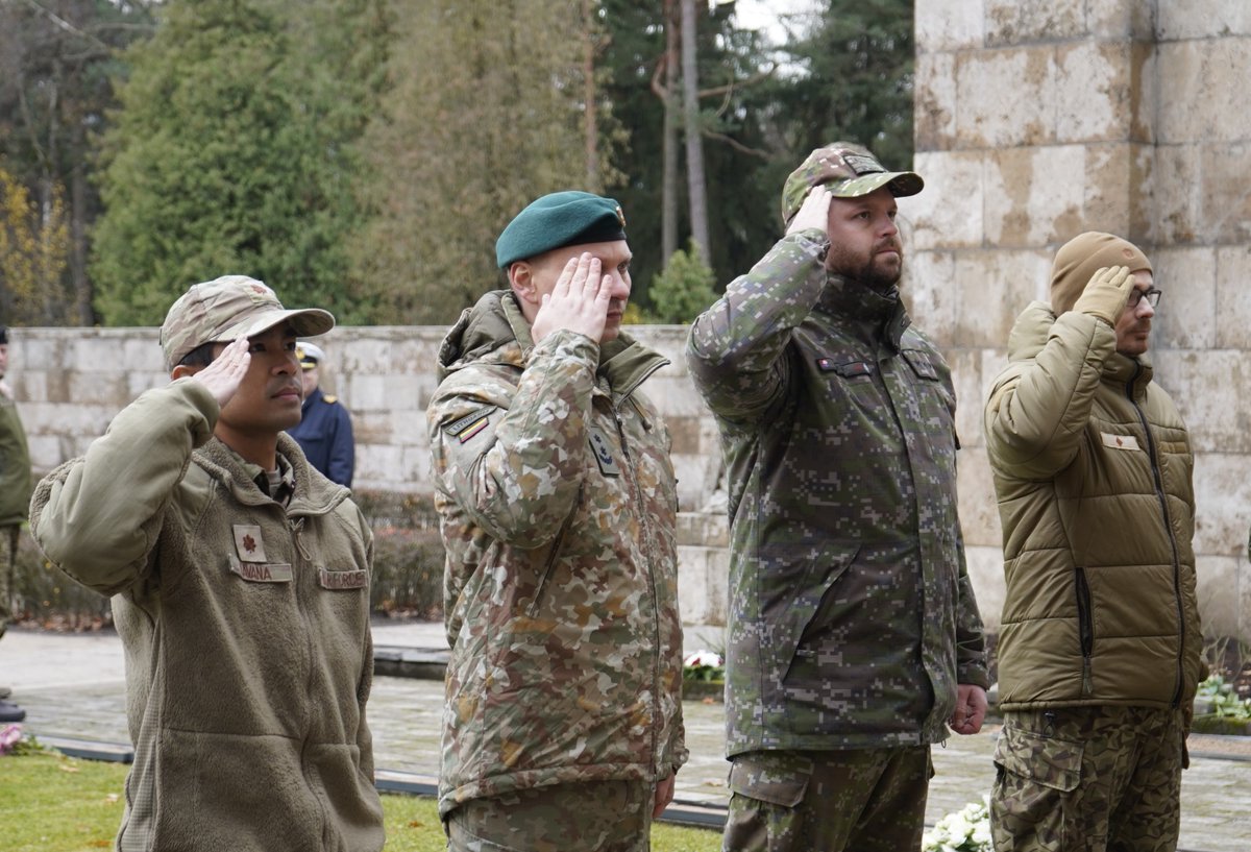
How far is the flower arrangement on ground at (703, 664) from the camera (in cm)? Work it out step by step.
Edge pixels: (683, 665), (724, 665)
True size ≈ 23.8 cm
Apparent size = 724 − 683 = 41 px
Focal length ≈ 1910 px
Distance = focal length × true size ÷ apparent size = 1910 × 23.8 ÷ 41 = 1108.7 cm
